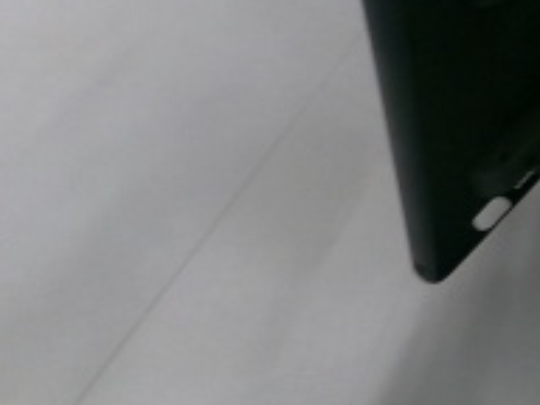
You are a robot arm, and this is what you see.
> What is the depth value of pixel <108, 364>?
It's 10 inches away.
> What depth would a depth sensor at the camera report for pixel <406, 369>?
It's 11 inches away.
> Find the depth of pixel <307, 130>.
About 13 inches.
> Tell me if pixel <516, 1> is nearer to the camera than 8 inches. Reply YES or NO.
YES
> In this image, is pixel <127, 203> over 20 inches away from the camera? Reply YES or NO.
NO
